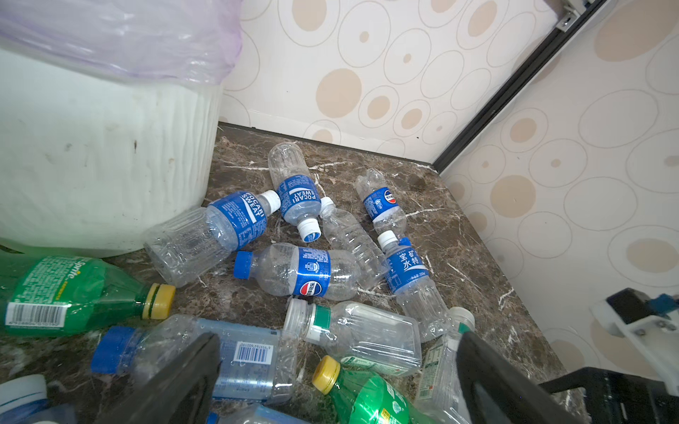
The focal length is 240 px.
Operator: How far is the green bottle at [62, 295] displaced sideways from the gripper fingers (inches)?
Robot: 8.3 in left
Operator: What advance is still needed to bring the fingertips level with the yellow cap at [326, 374] (inches)?
Robot: 3.4 in
Operator: If the hand keeps moving straight where it points, how far until the fingertips are level with the green bottle at [62, 295] (inches)?
Robot: 3.1 in
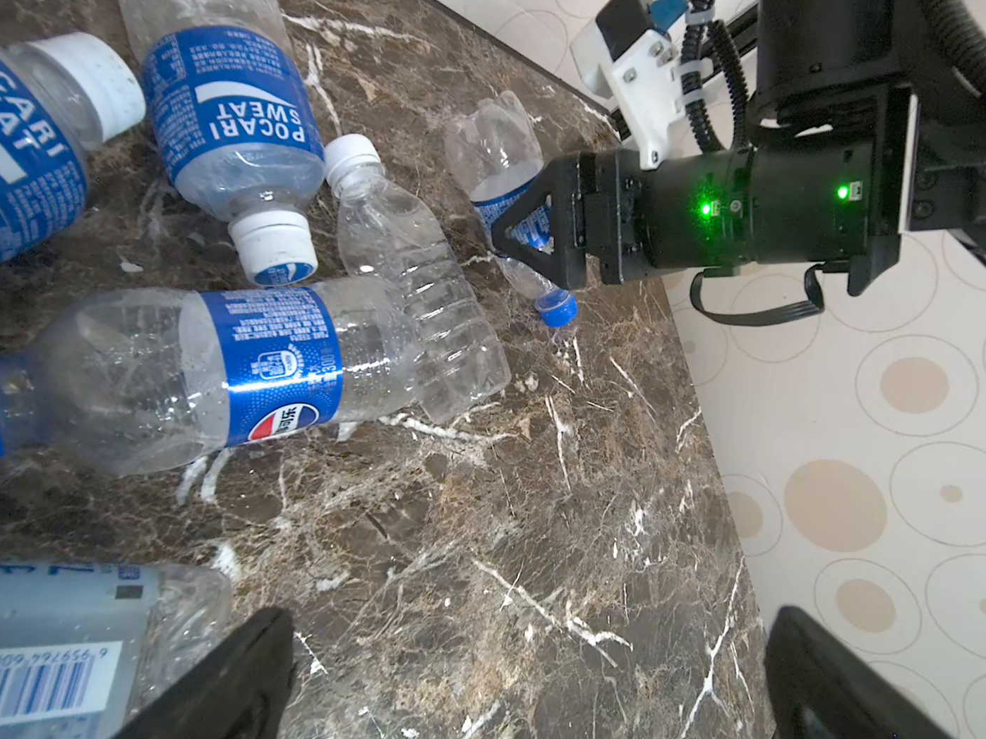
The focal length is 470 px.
Operator: How far is the white-capped bottle at [389, 237] displaced sideways from the gripper fingers (inches)?
Robot: 2.7 in left
Operator: What advance is still needed to bring the fingertips level with the white-capped bottle at [389, 237] (inches)?
Robot: 7.5 in
